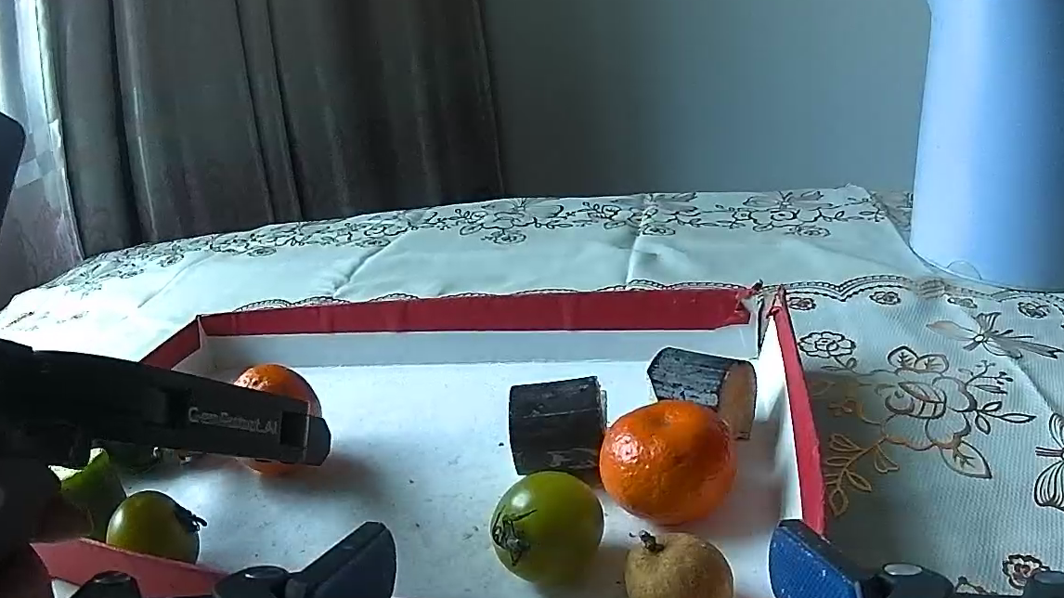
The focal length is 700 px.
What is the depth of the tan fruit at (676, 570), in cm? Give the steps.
Physical size ≈ 2.9 cm
Opposite edges: (625, 570), (731, 570)
Size in the image = 731 - 625 = 106 px
Distance = focal length · physical size / size in the image = 700 · 2.9 / 106 = 19.2 cm
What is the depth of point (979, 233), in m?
0.392
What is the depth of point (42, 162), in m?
0.680
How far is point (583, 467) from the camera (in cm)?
24.6
